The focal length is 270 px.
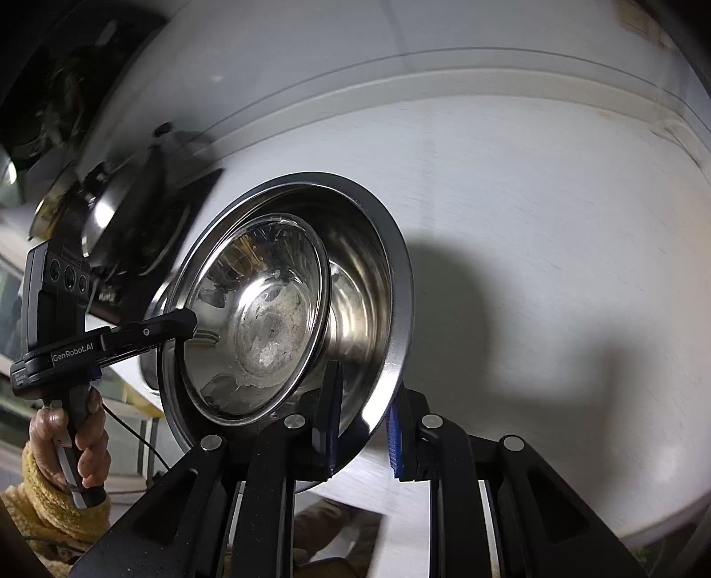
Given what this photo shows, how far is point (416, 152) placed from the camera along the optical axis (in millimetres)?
301

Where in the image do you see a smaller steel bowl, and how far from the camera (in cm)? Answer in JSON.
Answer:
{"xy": [258, 320], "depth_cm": 18.5}

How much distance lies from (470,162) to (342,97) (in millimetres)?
279

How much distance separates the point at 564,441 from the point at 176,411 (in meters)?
0.27

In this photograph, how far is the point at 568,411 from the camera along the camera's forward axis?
0.14m

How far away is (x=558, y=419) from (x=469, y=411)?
7.1cm

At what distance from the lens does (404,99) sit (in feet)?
1.20

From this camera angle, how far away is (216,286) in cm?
19.1

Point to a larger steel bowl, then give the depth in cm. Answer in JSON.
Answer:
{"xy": [378, 276], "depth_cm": 14.0}

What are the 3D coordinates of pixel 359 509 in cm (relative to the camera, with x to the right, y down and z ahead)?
(0.2, 15.9, 16.5)

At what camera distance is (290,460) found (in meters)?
0.07

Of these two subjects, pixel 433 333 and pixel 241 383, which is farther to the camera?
pixel 433 333

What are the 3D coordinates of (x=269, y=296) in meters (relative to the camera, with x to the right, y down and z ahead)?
(-0.061, -0.002, 0.185)

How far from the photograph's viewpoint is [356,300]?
152 millimetres

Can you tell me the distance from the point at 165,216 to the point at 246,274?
0.47 metres

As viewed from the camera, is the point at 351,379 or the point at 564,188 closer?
the point at 351,379

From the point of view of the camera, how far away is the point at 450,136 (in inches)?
11.57

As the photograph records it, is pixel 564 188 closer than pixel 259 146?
Yes

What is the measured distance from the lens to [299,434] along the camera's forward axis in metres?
0.07
